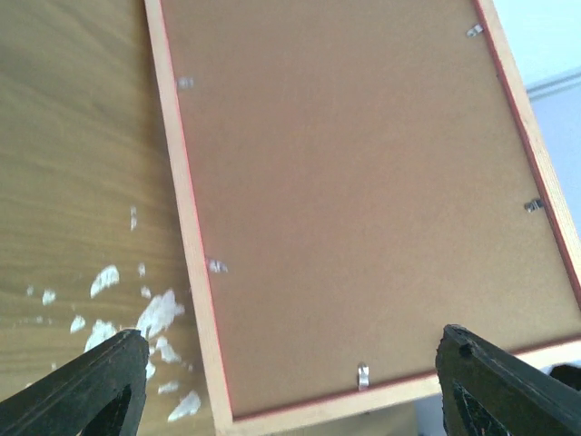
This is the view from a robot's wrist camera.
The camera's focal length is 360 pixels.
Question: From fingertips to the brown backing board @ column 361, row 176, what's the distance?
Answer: 8.5in

